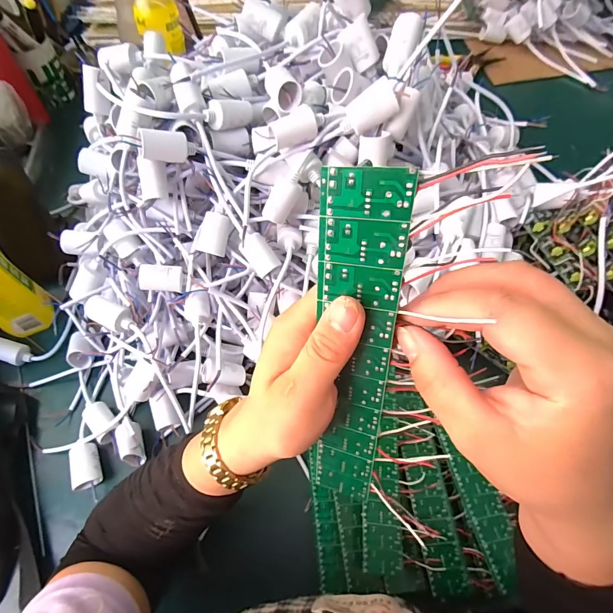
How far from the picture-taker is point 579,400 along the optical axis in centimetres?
13.4

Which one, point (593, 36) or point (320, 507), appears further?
point (593, 36)

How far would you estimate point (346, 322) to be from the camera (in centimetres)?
16.5

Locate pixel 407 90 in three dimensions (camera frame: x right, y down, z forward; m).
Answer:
(0.092, -0.202, 0.370)

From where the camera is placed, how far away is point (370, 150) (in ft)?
1.222

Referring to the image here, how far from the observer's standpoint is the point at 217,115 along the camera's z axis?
375 mm

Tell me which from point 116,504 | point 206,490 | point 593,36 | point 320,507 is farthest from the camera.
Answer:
point 593,36

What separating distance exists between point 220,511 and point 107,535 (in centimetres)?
10.0

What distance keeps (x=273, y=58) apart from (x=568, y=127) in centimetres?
95.1

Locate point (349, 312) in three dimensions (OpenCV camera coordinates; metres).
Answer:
(0.018, 0.004, 0.164)

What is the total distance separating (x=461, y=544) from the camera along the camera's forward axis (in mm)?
358

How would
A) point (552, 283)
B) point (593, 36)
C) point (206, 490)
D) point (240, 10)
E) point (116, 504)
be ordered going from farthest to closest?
point (593, 36) > point (240, 10) > point (116, 504) > point (206, 490) > point (552, 283)

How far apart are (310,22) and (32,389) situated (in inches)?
21.57

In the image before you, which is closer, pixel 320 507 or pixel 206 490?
pixel 206 490

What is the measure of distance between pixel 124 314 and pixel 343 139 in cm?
29.2

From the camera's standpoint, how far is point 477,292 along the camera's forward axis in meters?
0.152

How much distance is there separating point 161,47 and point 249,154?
224 mm

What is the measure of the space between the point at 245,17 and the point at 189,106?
5.83 inches

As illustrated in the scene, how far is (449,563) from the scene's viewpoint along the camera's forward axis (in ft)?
1.094

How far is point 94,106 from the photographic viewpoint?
1.289 ft

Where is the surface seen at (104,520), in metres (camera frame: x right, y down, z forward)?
(-0.163, 0.172, 0.263)

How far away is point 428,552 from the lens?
1.098 feet

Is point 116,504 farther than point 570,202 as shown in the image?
No
